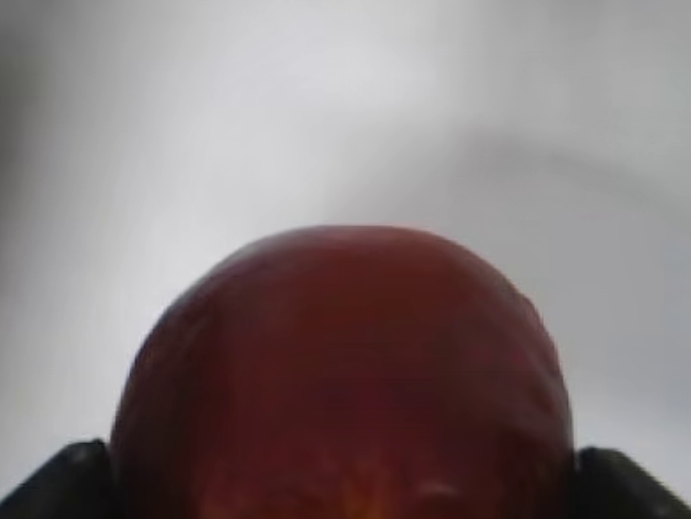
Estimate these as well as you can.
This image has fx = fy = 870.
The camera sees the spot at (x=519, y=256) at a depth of 22 cm.
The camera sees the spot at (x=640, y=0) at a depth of 21 cm.
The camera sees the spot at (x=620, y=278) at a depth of 22 cm.
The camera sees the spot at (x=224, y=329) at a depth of 11 cm.
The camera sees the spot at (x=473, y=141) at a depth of 22 cm.
